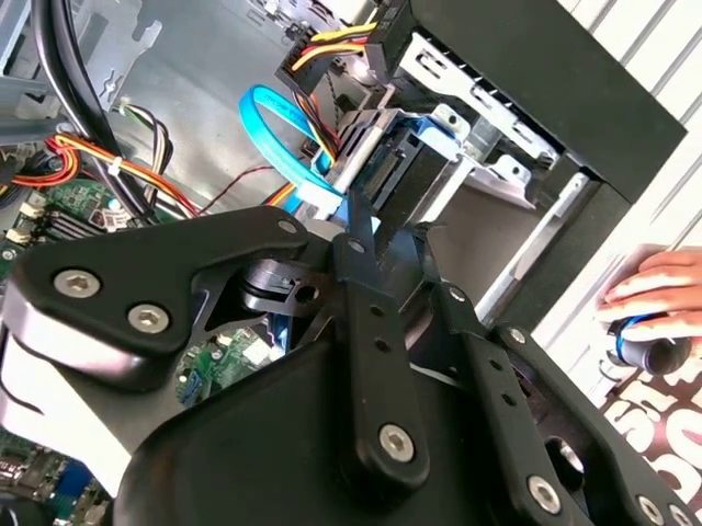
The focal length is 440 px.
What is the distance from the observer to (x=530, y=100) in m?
0.159

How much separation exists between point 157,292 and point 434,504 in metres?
0.056

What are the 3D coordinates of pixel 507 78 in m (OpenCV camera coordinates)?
(0.057, -0.066, 0.156)

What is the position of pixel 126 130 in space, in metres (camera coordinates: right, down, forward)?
(-0.154, -0.090, 0.297)

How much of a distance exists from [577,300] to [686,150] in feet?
0.513

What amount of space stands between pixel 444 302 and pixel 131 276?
7.7 cm

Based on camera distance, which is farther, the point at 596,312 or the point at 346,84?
the point at 596,312

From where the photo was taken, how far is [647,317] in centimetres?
37.6

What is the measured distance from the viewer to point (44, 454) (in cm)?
34.1

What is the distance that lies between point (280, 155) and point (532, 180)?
4.15 inches

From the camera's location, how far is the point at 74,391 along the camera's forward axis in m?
0.063

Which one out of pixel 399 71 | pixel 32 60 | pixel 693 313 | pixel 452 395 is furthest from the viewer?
pixel 693 313

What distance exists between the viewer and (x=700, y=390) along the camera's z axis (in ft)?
1.647

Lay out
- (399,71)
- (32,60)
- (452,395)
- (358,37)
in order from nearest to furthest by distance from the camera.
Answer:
1. (452,395)
2. (358,37)
3. (399,71)
4. (32,60)

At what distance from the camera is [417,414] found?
0.071 m

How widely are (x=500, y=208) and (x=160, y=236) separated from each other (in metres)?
0.202

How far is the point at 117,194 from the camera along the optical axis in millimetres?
230

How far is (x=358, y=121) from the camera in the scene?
24.6 cm

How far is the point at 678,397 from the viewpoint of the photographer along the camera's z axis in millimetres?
515

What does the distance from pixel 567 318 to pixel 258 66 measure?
1.130ft

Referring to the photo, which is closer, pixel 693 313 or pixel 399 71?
pixel 399 71

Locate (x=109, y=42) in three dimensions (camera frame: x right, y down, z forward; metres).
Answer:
(-0.129, -0.117, 0.230)

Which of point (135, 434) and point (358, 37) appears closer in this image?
point (135, 434)
